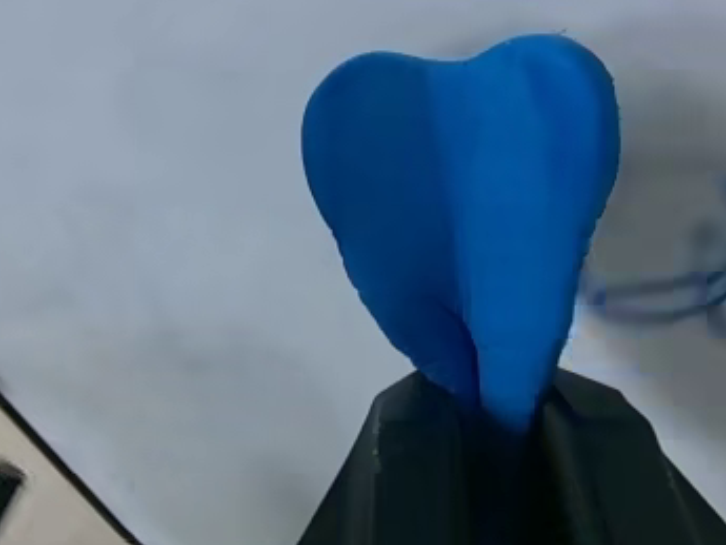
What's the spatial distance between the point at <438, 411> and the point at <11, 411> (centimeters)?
Close to 17.6 cm.

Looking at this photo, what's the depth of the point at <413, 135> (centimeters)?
8.3 cm or so.

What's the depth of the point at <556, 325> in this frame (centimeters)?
The point at <556, 325> sits about 8.1 cm away.

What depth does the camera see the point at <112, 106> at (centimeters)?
14.5 cm, roughly.

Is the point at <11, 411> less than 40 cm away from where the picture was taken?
yes

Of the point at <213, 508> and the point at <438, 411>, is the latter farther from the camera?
no

